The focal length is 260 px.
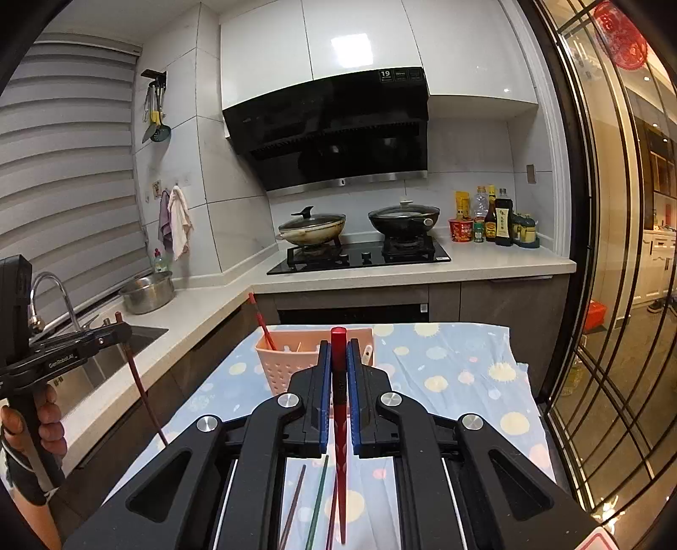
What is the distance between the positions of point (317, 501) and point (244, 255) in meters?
1.138

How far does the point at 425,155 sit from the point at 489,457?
4.377 feet

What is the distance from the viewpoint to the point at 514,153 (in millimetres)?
1080

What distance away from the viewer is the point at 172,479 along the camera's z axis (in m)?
0.042

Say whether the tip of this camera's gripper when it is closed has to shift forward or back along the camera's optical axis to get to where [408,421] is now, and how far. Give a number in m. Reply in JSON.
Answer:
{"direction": "back", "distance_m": 0.067}

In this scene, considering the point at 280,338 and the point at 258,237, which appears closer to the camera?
the point at 280,338

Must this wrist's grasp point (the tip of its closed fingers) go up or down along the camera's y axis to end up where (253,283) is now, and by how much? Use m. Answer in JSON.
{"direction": "up", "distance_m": 0.041}

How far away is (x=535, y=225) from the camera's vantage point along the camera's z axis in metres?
0.945

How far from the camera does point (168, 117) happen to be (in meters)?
0.817

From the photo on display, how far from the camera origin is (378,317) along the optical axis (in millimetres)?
976

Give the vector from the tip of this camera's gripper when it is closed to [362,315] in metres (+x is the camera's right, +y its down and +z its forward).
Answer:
(0.083, 0.080, 0.855)

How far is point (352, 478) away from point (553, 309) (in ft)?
3.362

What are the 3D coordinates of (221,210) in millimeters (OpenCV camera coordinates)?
(-518, -328, 1039)

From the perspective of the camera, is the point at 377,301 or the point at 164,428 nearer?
the point at 164,428

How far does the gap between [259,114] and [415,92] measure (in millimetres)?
671

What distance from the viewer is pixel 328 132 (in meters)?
1.002

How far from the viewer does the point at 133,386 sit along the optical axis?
1.425 feet

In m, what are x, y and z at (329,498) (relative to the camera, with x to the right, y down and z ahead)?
(-0.014, 0.290, 0.269)

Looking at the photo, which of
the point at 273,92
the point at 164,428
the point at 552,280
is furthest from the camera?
the point at 273,92

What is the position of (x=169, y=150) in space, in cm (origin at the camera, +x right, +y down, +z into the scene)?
(-76.1, -60.0, 87.5)

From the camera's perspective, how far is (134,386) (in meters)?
0.436

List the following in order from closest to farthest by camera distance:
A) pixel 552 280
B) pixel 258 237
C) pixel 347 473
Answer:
pixel 347 473 < pixel 552 280 < pixel 258 237

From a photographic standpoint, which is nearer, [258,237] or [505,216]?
[505,216]

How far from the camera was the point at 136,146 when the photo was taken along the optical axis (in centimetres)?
89.0

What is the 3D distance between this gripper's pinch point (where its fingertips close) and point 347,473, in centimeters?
29.5

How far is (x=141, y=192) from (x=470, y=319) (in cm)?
160.6
